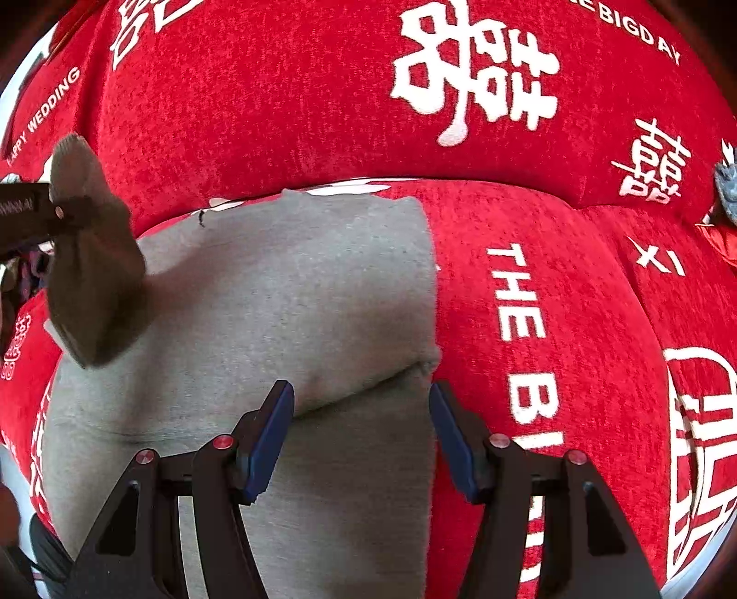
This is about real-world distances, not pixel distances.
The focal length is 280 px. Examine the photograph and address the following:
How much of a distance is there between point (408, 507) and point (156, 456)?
0.107 metres

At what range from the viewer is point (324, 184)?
0.323 metres

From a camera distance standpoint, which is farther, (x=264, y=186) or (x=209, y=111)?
(x=264, y=186)

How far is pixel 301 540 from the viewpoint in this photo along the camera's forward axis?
0.340ft

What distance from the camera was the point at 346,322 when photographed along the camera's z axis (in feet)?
0.579

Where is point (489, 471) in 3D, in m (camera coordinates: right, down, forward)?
(0.037, 0.045, 0.066)

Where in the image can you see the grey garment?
[295, 295]

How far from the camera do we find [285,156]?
0.276m

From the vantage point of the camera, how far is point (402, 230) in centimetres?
20.6

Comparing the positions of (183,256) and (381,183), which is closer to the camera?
(183,256)

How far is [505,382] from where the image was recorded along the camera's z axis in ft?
0.476

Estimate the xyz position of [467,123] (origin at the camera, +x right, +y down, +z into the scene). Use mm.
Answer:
(108, -195, 227)

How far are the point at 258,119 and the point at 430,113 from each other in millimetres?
179

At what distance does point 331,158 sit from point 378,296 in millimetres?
195

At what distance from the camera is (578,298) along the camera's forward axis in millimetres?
176

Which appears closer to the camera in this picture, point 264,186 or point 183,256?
point 183,256

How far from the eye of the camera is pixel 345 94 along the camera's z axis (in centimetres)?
21.6

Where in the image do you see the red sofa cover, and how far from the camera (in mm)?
[576,286], 185 mm

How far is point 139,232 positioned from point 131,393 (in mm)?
380
